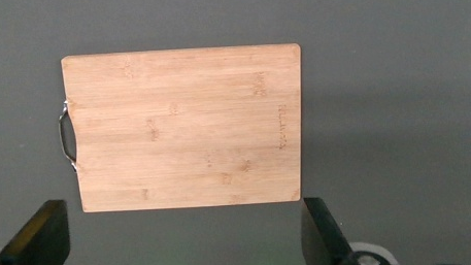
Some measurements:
* **approach-axis distance from fingertips to the bamboo board at (195, 126):** 41 cm
